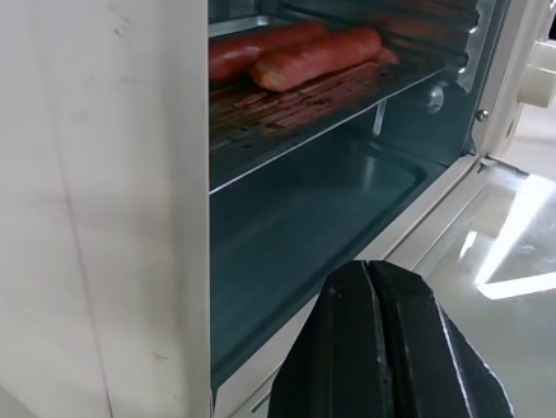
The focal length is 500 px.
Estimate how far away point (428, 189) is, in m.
0.302
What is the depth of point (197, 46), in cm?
6.9
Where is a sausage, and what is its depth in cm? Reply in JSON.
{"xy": [284, 69], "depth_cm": 24.7}
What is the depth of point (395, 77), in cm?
30.0
